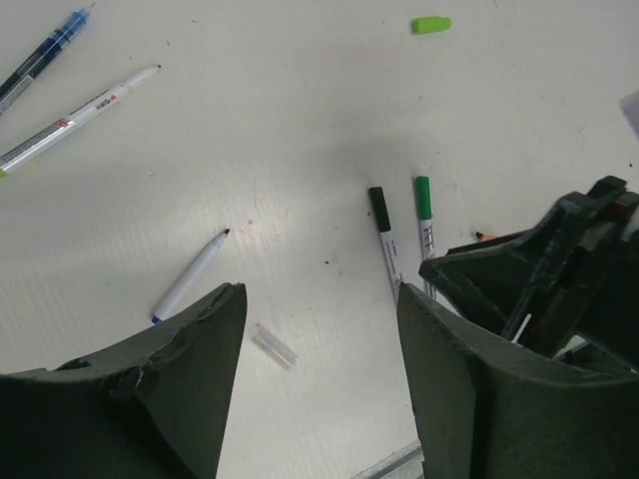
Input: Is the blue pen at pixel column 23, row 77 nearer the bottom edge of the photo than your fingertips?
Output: no
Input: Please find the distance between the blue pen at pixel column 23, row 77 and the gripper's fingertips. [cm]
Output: about 24.4 cm
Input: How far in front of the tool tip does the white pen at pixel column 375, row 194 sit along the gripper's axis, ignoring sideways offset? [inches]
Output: about 7.0 in
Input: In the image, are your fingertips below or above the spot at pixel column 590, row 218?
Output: below
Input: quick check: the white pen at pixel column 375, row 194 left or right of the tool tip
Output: right
